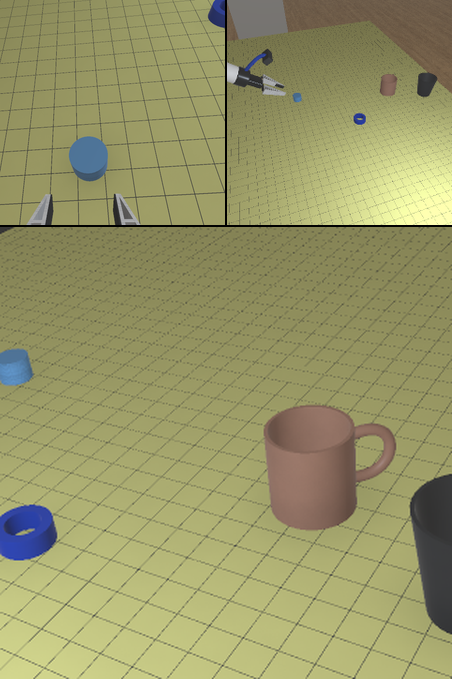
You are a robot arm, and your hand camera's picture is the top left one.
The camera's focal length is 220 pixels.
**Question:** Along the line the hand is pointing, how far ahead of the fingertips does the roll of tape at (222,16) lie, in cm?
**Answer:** 22.6 centimetres

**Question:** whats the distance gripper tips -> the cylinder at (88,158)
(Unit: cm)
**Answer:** 5.7 centimetres

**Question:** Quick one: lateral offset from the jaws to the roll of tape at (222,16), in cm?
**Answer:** 20.3 centimetres to the right

